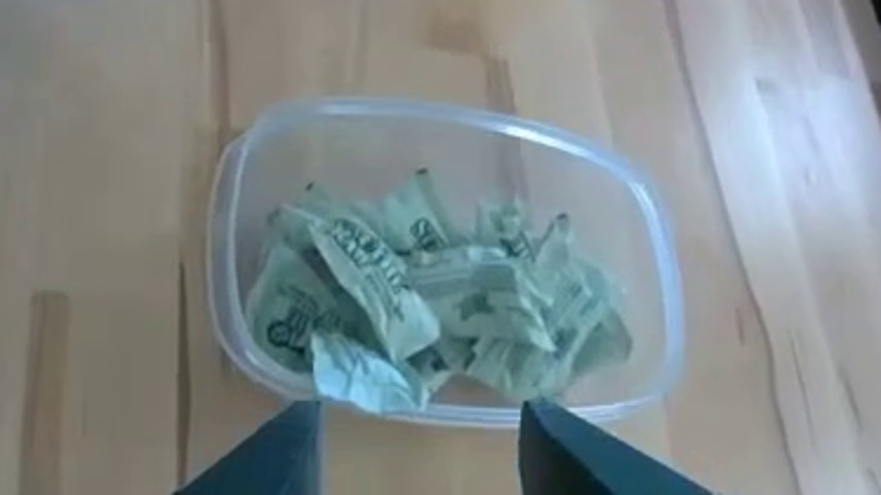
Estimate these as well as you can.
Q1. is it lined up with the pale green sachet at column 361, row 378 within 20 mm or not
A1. no

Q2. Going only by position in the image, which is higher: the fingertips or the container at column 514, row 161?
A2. the container at column 514, row 161

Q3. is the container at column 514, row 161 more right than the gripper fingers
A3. yes

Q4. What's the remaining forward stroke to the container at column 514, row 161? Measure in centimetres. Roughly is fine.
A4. around 21 cm

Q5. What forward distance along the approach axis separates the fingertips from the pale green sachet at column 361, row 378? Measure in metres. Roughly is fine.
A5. around 0.08 m

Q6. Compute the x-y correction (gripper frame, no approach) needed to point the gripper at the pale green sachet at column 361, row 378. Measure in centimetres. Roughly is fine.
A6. 1 cm to the left, 3 cm down

